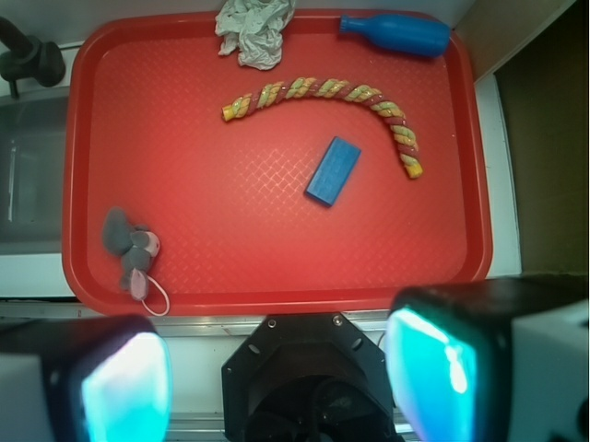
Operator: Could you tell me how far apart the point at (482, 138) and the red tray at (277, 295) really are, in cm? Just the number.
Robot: 26.6
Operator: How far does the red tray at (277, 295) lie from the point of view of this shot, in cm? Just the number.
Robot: 28.2
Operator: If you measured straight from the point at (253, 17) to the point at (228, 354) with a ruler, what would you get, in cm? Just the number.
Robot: 31.7
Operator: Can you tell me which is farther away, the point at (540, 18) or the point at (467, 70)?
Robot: point at (467, 70)
